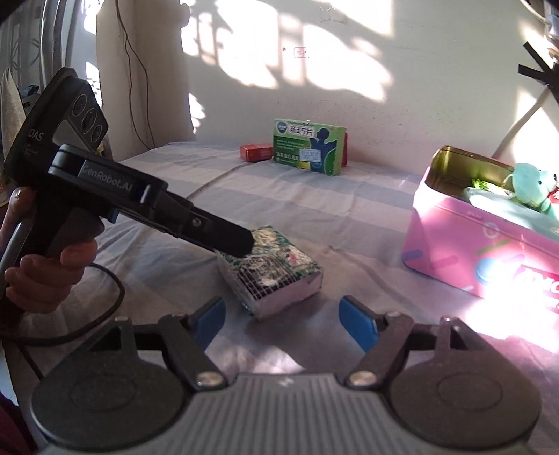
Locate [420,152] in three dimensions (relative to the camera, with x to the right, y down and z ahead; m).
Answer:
(0.249, -0.165, 0.415)

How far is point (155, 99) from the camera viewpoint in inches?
25.49

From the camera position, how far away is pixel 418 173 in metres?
0.436

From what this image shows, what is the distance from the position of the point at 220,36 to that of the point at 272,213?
19.66 inches

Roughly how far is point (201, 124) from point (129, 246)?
50.1 cm

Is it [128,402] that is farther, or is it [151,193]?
[151,193]

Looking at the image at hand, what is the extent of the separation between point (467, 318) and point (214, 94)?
664 millimetres

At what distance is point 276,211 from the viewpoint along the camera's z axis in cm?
29.5

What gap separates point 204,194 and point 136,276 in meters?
0.171

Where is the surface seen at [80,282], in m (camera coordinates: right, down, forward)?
(-0.206, 0.041, 0.198)

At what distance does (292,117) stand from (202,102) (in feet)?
0.874

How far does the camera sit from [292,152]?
42.3 centimetres

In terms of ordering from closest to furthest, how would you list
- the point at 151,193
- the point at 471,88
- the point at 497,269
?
the point at 151,193 → the point at 497,269 → the point at 471,88

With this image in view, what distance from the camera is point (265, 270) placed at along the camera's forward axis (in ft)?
0.571

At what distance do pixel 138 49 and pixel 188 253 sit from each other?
0.800 meters

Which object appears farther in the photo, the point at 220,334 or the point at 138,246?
the point at 138,246

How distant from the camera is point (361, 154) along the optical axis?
18.84 inches

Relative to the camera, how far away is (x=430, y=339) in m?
0.073

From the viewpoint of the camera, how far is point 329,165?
1.285ft

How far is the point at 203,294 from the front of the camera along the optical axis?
19.1 centimetres

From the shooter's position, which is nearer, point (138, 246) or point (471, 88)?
point (138, 246)

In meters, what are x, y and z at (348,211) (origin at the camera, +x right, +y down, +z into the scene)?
(0.072, -0.034, 0.292)

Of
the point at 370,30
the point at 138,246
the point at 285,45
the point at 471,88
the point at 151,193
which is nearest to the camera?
the point at 151,193
